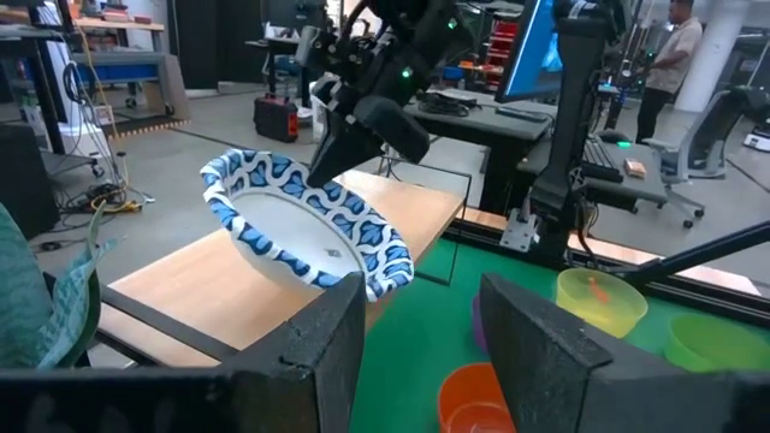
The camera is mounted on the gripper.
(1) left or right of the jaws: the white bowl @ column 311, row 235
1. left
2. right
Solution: 1
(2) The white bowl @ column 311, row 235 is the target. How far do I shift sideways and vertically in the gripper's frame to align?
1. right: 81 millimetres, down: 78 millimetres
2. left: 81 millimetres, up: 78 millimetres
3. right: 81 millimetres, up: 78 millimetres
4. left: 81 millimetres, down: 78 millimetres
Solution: 4
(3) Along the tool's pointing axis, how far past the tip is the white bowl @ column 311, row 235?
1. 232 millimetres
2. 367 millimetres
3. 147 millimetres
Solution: 1
